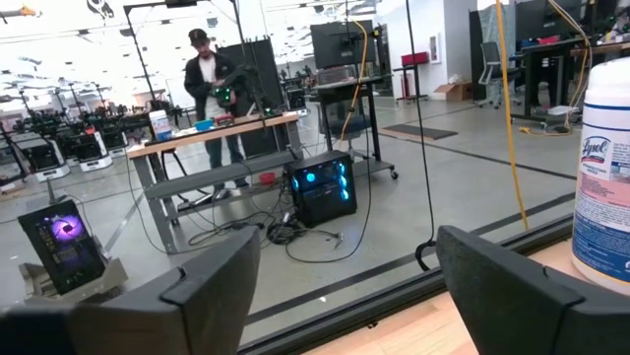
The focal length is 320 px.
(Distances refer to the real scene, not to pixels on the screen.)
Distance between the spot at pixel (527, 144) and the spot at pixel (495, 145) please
0.8 ft
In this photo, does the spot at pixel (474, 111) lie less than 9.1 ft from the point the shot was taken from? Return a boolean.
False
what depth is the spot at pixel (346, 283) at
The depth is 5.1 ft.
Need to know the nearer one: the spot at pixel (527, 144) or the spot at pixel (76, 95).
That's the spot at pixel (527, 144).
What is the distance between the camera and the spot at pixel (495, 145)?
Looks like 9.5 ft.
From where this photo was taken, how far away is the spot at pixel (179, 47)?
11.8 ft.
